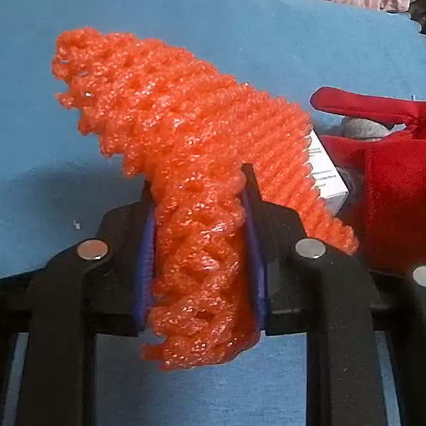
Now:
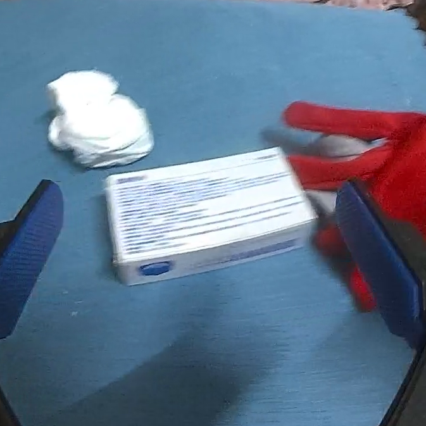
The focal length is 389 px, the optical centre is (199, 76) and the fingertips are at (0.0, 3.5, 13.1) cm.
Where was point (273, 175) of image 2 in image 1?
[307, 151]
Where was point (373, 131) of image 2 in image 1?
[396, 117]
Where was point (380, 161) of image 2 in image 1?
[402, 144]
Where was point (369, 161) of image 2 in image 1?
[392, 143]
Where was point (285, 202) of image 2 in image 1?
[318, 176]
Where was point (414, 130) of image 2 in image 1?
out of view
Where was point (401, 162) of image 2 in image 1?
[421, 148]
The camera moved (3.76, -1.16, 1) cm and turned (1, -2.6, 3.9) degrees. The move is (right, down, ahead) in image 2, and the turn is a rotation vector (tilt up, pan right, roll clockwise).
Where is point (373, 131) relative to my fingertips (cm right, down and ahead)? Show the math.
Match in image 1: (396, 117)
Lens distortion: too large to triangulate
Estimated depth: about 21.7 cm
Right of the camera: about 10.5 cm
Down from the camera: about 3.3 cm
From the fingertips = (right, down, depth) - fingertips = (10.5, 3.3, 21.7) - (0.0, 3.5, 13.1) = (10.5, -0.2, 8.6) cm
Between the fingers? no
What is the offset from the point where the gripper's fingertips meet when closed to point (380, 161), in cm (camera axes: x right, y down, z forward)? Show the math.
Match in image 1: (402, 144)
Lens distortion: too large to triangulate
Estimated depth: about 19.6 cm
Right of the camera: about 10.0 cm
Down from the camera: about 4.7 cm
From the fingertips = (right, down, depth) - fingertips = (10.0, 4.7, 19.6) - (0.0, 3.5, 13.1) = (10.0, 1.2, 6.5) cm
Between the fingers? no
